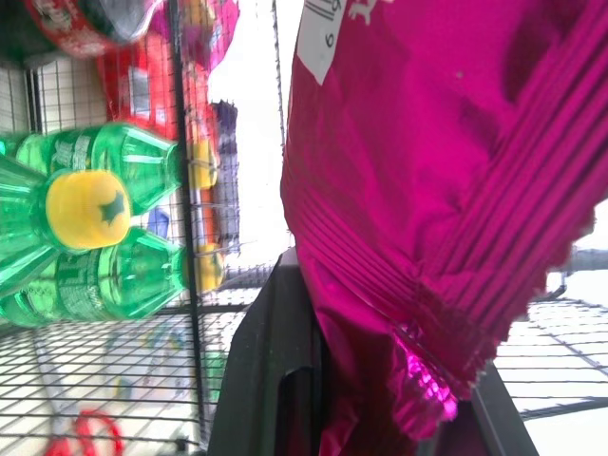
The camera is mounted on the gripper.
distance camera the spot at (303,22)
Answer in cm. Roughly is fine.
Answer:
7 centimetres, roughly.
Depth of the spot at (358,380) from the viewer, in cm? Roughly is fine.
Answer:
That's 6 centimetres.
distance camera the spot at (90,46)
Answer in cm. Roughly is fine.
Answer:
I'd estimate 24 centimetres.
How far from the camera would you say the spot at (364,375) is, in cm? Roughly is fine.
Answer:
Close to 6 centimetres.
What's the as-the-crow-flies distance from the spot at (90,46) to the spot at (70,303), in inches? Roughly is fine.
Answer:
Best guess: 6 inches.
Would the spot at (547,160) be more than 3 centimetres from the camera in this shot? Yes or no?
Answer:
yes
